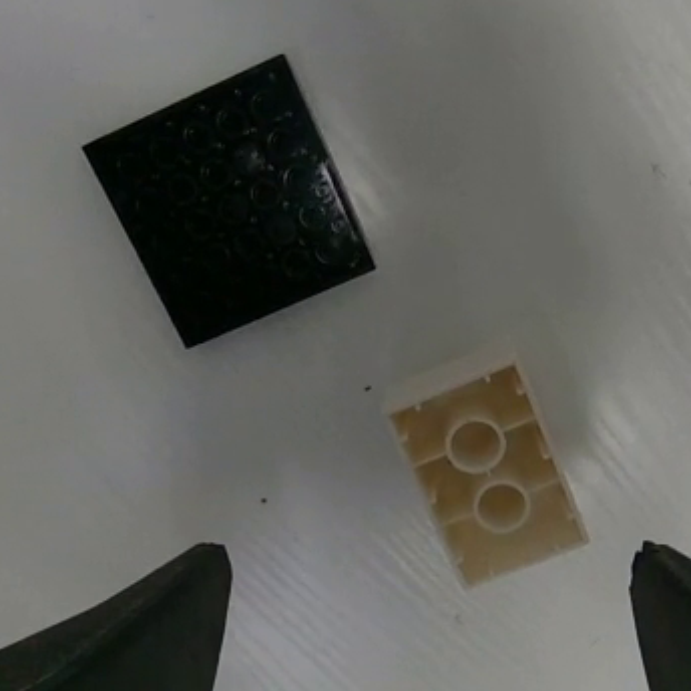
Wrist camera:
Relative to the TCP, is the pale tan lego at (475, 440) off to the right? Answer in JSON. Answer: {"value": true}
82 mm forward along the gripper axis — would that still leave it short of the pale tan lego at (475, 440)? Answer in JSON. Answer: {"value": false}
